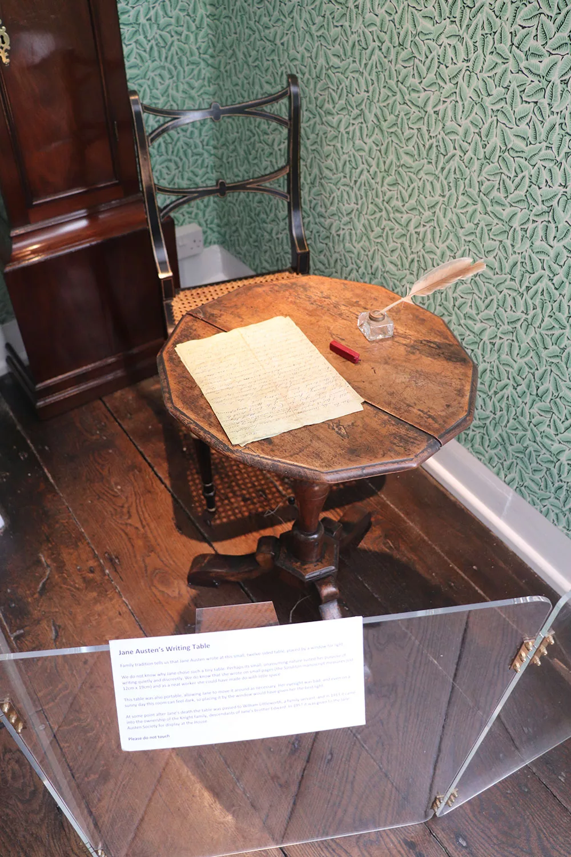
- the wooden chair @ (222, 188) overall length (m): 0.76
- the quill pen @ (441, 279) est. width (m): 0.04
- true width of the handwritten letter @ (267, 380) (m): 0.20
- length of the handwritten letter @ (267, 380) (m): 0.29
- depth of the wooden chair @ (222, 188) (m): 2.00
- distance the quill pen @ (441, 279) to the wooden chair @ (222, 188) (m): 0.52
